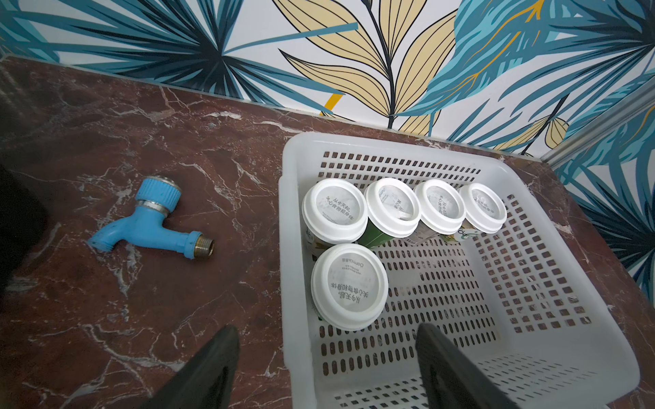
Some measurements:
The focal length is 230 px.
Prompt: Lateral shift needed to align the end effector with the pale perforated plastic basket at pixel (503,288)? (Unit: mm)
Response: 253 mm to the right

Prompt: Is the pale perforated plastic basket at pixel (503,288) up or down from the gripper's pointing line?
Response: Down

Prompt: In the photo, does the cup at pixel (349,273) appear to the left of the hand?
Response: No

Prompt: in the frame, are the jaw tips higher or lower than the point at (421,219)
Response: Lower

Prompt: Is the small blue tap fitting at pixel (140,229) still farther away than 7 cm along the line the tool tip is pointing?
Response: Yes

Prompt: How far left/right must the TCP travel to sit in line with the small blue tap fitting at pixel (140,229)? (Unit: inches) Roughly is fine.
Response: 7 in to the left

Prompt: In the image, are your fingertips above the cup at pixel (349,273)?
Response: No

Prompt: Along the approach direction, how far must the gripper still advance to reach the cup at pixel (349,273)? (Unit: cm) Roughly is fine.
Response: 10 cm

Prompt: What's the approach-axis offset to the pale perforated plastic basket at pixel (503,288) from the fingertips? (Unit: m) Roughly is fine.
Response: 0.18 m

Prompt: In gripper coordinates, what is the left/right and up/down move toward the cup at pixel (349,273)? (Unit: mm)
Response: 21 mm to the right; 65 mm down

